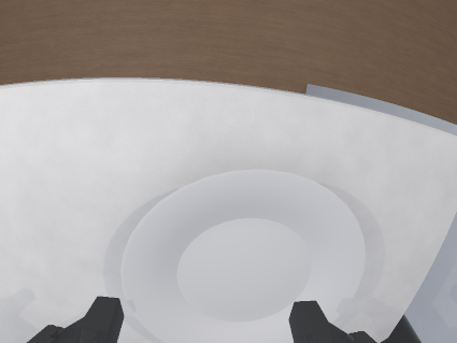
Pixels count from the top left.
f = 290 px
In the tool frame, the up-or-down offset from the tool line to point (441, 151) is 1.6 inches up.
The plate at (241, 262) has a depth from the camera of 8.6 inches.
To line the gripper up with the plate, it needs to move 1.0 inches to the right.
